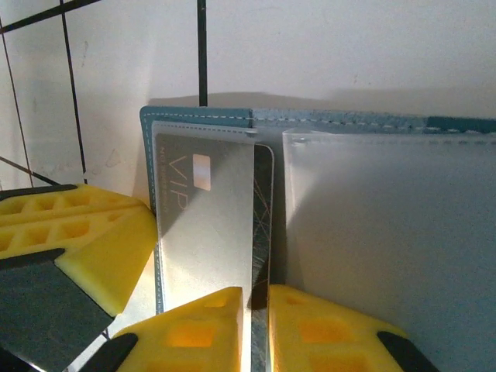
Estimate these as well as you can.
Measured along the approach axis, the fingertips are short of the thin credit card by 2 centimeters.
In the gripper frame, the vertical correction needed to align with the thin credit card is 3 centimeters up.
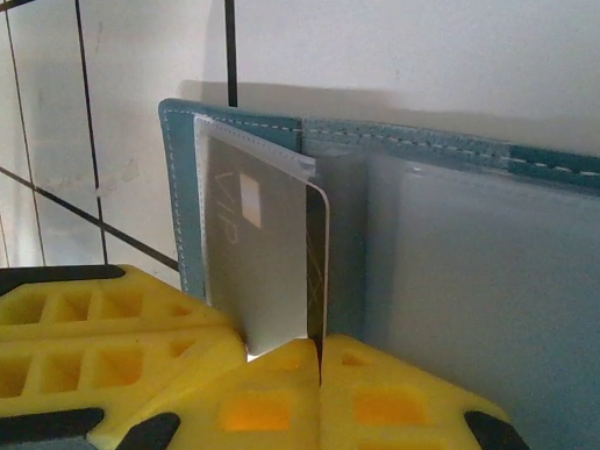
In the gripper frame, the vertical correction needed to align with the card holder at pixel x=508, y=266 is 3 centimeters up.
